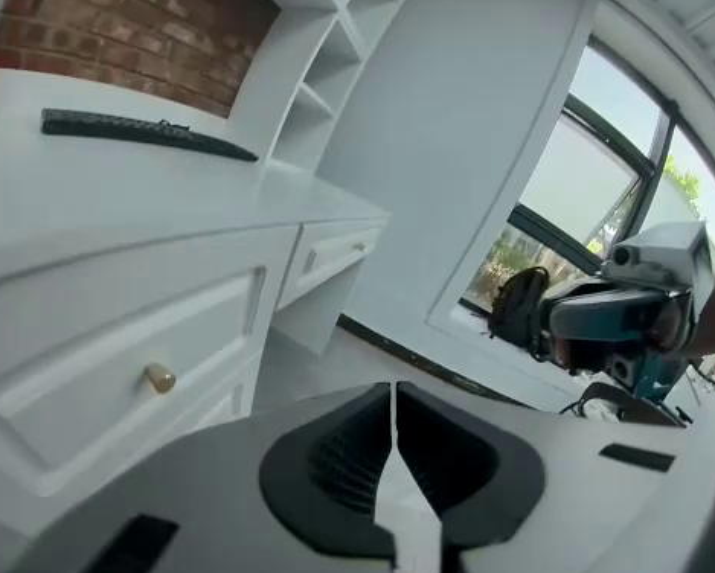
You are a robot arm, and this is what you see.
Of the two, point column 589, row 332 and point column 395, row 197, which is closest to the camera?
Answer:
Point column 589, row 332.
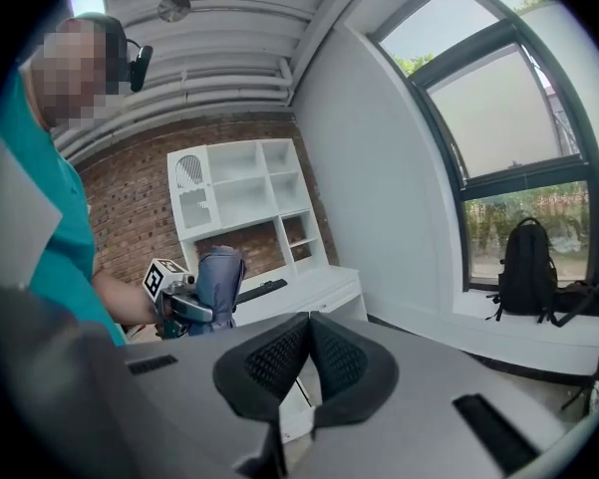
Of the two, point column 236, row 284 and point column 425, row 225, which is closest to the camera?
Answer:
Point column 236, row 284.
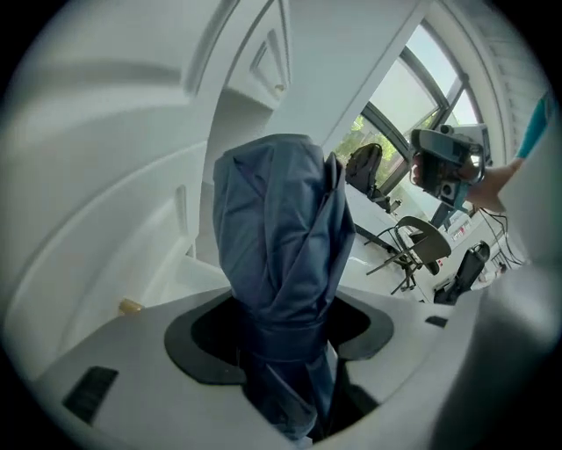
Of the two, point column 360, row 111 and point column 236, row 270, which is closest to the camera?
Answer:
Point column 236, row 270.
